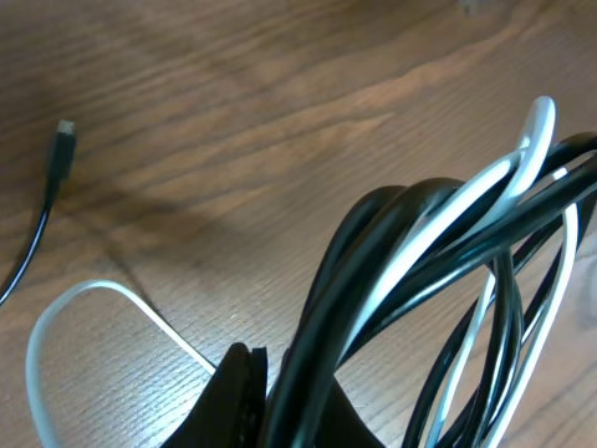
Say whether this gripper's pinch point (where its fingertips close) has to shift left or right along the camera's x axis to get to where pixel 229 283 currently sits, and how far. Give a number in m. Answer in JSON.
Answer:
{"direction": "left", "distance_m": 0.033}

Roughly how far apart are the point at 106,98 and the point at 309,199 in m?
0.127

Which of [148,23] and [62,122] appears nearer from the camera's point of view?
[62,122]

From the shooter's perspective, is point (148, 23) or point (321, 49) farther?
point (321, 49)

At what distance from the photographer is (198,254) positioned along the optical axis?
22.2 cm

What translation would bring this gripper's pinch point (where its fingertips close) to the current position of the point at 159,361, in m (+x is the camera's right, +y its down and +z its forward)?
(-0.067, 0.039, 0.115)

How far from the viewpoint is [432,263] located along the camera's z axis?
78mm

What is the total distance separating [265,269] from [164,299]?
0.193ft

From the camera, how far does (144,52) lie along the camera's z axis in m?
0.220

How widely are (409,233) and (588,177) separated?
0.140 ft

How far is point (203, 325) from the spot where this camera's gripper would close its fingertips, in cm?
13.5

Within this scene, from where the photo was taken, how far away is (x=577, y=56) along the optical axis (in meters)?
0.351

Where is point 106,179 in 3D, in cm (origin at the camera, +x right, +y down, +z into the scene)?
(-10.2, -2.3, 20.8)

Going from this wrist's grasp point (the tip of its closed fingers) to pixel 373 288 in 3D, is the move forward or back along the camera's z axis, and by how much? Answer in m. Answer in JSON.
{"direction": "back", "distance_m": 0.027}

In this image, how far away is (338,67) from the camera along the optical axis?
0.265 meters

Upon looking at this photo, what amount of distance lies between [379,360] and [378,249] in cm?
20.7

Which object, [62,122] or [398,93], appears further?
[398,93]

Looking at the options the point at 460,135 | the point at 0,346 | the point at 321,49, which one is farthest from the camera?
the point at 460,135

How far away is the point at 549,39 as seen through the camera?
340 mm

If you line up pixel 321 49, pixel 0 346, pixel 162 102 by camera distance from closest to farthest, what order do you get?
pixel 0 346 < pixel 162 102 < pixel 321 49

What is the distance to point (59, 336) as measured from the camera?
7.62 inches

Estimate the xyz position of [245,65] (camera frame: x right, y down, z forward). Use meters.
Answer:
(-0.032, -0.095, 0.241)

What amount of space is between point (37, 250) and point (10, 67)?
94 millimetres

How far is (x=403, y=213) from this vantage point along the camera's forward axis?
7.6 centimetres

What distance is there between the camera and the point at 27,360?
0.188 m

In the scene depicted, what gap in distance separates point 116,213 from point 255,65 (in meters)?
0.120

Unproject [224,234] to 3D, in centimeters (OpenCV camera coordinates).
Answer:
(-4.2, 0.6, 22.9)
